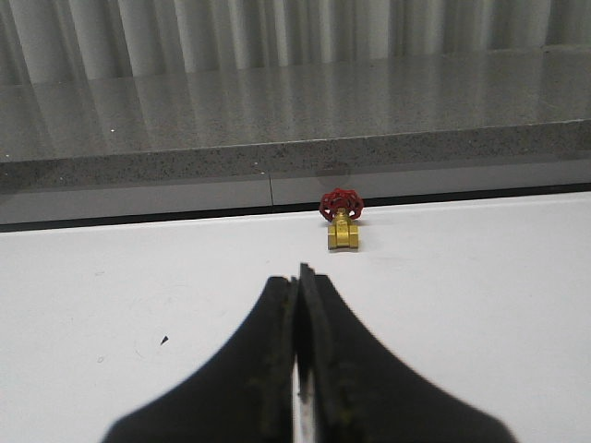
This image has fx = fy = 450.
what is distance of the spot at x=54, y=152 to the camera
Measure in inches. 23.2
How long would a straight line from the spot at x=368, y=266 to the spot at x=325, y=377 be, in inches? 15.7
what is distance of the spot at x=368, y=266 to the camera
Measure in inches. 18.4
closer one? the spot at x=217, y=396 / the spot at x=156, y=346 spot at x=217, y=396
